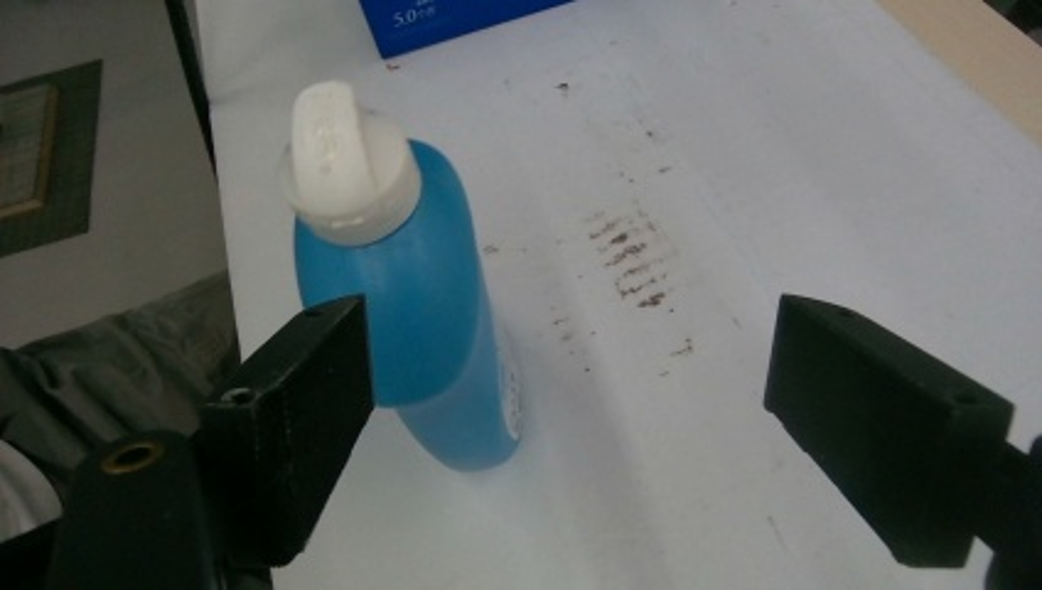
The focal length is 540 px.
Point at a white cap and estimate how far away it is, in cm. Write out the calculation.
Pixel: (350, 170)
Opposite edges: (293, 116), (399, 222)
Apparent size = sqrt((399 - 293)**2 + (222 - 116)**2) = 150 px
Real size ~ 3.3 cm
Distance from the camera = focal length * real size / apparent size = 540 * 3.3 / 150 = 11.9 cm
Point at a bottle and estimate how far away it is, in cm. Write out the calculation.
Pixel: (384, 247)
Opposite edges: (303, 303), (478, 254)
Apparent size = sqrt((478 - 303)**2 + (303 - 254)**2) = 182 px
Real size ~ 4.8 cm
Distance from the camera = focal length * real size / apparent size = 540 * 4.8 / 182 = 14.2 cm
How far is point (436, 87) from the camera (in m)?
0.402
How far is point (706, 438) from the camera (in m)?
0.272
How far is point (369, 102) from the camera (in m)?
0.402
